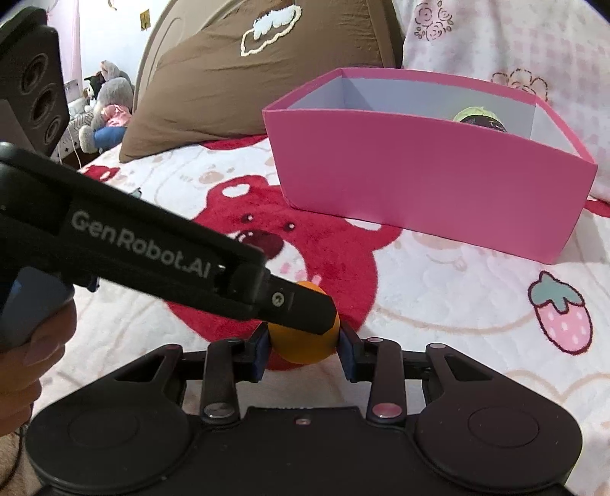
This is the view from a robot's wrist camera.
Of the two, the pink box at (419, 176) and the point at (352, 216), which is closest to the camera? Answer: The pink box at (419, 176).
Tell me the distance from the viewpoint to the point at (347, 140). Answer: 19.9cm.
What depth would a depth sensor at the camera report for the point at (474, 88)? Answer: 27.4cm.
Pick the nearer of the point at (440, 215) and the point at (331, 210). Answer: The point at (440, 215).
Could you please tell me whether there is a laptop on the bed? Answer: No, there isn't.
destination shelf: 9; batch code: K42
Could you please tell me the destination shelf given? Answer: Shelf 9
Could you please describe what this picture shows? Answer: A black handheld gripper holds a small round orange object above a bed with a bear-patterned cover, with an open pink box and pillows behind it.
